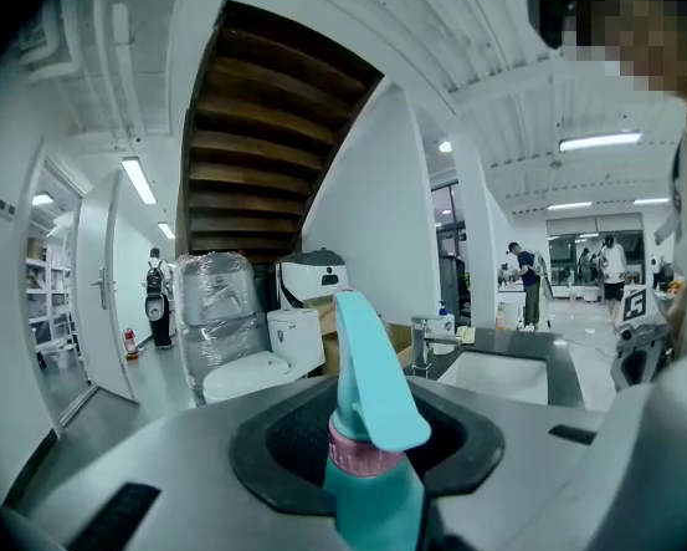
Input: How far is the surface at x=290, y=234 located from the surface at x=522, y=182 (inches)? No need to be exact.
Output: 174 in
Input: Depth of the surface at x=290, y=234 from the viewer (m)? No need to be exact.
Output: 2.35 m
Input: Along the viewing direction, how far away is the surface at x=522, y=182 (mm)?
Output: 2598 mm
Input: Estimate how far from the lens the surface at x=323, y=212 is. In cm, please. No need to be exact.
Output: 199 cm
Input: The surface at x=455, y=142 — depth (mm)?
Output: 1595 mm
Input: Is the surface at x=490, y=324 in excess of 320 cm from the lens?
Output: no
